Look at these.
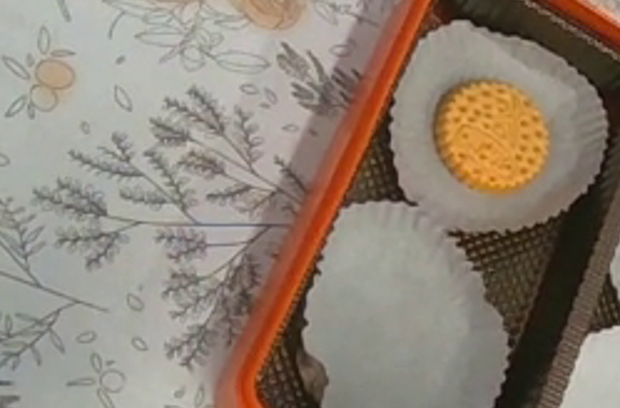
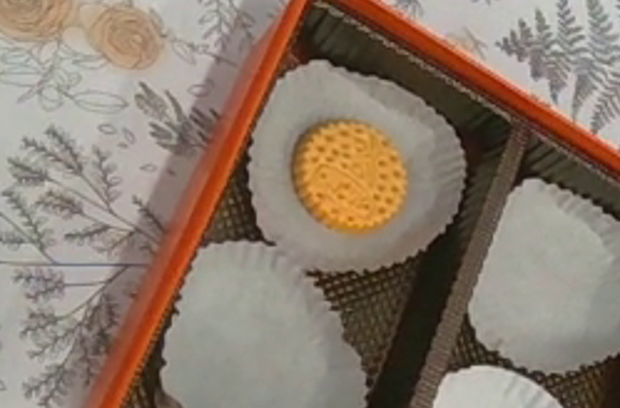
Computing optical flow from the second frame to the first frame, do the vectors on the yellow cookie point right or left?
right
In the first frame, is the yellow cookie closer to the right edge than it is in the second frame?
yes
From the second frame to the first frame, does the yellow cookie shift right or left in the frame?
right
